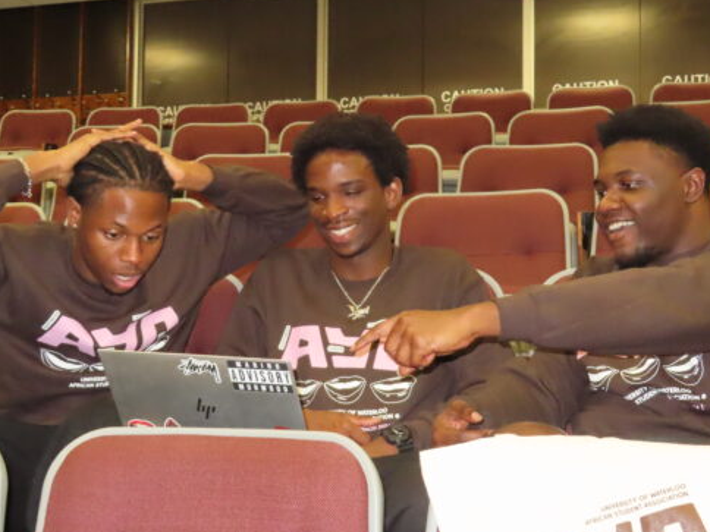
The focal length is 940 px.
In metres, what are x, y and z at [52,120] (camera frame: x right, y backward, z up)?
(-1.91, -5.93, 0.92)

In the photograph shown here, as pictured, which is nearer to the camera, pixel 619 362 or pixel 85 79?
pixel 619 362

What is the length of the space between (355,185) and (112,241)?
1.71 feet

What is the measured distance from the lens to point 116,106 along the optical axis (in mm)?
8699

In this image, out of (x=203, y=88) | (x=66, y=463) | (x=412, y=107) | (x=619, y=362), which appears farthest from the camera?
(x=203, y=88)

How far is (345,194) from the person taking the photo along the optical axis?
6.55 feet

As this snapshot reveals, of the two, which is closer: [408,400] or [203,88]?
[408,400]

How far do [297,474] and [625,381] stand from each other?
74 cm

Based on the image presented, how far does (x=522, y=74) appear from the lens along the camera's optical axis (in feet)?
25.1

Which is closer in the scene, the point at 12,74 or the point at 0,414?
the point at 0,414

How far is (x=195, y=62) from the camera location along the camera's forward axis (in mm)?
8459

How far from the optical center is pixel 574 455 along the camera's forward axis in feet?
3.63

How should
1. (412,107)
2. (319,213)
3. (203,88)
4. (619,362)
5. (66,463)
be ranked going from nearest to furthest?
(66,463) < (619,362) < (319,213) < (412,107) < (203,88)

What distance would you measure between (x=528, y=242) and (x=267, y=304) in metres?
0.94

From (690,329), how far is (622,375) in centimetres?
32

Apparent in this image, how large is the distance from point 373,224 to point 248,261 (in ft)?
1.17

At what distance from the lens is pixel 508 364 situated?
1.73 metres

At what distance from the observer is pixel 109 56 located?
8.62 m

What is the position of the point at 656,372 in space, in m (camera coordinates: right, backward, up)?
(0.52, -1.62, -0.18)

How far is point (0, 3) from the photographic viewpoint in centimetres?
862

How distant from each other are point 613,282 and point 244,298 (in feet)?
2.86

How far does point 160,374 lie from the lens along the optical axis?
141 cm

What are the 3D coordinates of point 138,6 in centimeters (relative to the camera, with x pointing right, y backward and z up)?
(-196, -856, 235)
